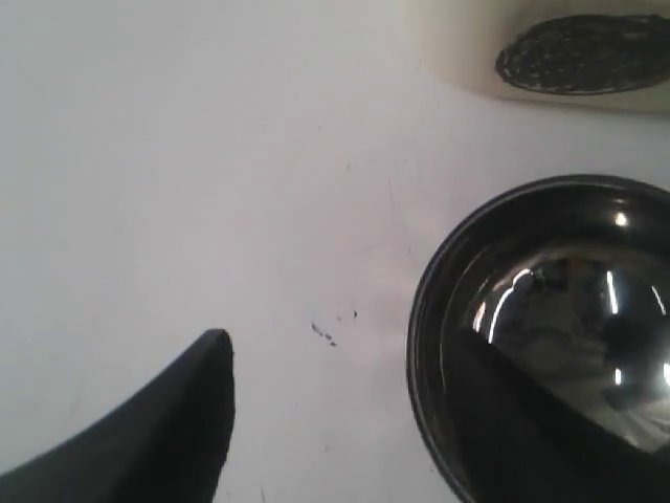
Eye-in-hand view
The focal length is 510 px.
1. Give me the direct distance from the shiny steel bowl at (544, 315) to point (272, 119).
15.0 cm.
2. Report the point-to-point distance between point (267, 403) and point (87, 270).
10.3 cm.
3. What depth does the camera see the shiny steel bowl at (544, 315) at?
19.7 cm.
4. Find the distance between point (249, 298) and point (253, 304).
0.3 cm.
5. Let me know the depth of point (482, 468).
10.0 cm.
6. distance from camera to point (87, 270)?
23.9 cm.
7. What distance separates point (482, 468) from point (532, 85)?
16.8 cm.
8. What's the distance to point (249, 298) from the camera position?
23.2 cm.
